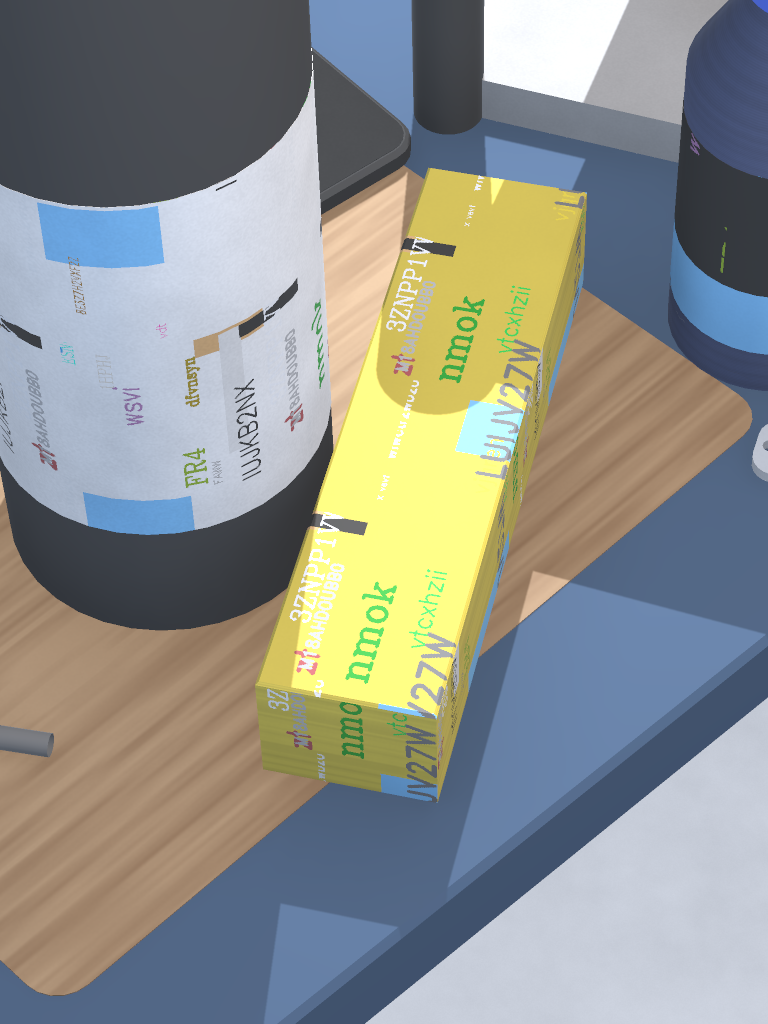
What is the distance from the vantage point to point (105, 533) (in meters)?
0.746

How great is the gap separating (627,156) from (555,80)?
31mm

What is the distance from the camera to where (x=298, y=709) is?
2.364 ft

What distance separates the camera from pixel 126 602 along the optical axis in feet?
2.514

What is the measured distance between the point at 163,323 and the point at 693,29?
10.73 inches

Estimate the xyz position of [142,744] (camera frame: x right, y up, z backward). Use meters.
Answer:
(-0.061, -0.059, -0.752)

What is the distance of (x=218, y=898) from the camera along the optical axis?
0.723 m

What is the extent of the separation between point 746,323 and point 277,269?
164 millimetres

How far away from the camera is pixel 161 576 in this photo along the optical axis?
756 mm

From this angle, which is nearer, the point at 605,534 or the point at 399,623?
the point at 399,623

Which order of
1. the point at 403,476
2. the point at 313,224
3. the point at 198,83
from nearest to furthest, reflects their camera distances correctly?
the point at 198,83
the point at 313,224
the point at 403,476

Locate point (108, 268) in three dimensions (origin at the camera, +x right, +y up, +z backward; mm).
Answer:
(-62, 55, -669)

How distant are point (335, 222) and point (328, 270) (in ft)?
0.063

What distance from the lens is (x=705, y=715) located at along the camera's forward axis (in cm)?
76.8

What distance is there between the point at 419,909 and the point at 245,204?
0.582 feet

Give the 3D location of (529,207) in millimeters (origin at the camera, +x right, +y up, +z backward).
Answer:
(40, 83, -815)

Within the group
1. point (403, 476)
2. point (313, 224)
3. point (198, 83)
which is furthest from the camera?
point (403, 476)

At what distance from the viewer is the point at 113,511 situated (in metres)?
0.737

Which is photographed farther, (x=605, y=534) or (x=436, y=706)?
(x=605, y=534)

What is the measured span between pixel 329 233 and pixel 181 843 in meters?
0.211

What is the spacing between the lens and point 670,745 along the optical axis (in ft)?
2.504

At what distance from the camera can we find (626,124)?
2.869ft
